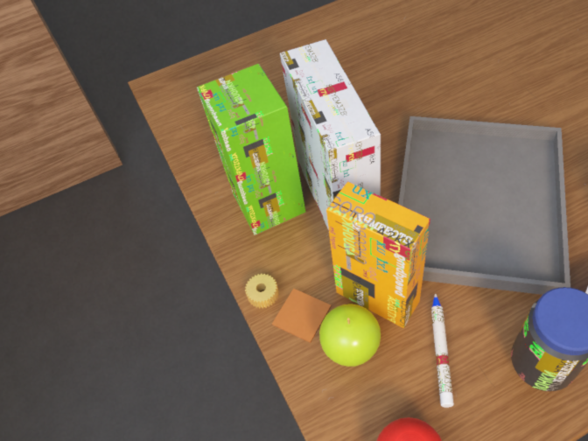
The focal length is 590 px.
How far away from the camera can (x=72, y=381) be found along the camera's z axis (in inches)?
58.44

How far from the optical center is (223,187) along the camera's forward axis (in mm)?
832

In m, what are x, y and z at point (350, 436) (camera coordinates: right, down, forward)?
(0.060, 0.229, 0.622)

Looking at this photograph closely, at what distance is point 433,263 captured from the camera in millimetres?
721

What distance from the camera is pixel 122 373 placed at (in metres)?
1.479

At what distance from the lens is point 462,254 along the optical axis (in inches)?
28.51

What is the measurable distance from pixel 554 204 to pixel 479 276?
0.163 meters

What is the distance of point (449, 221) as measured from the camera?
753 millimetres

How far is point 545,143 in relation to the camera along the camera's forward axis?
0.806m

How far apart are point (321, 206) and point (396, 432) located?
0.999 feet

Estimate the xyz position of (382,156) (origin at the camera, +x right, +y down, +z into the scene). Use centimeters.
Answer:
(12.6, -9.1, 83.1)

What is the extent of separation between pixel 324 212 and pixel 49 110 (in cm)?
113.5

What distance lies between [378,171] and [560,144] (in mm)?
306

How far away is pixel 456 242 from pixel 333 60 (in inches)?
10.74

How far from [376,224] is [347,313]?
127mm

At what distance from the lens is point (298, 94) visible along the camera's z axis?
25.38 inches

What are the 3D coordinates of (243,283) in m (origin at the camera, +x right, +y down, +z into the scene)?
(-0.062, 0.079, 0.742)

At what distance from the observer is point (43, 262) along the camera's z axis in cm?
169.4

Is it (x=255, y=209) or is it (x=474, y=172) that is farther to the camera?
(x=474, y=172)
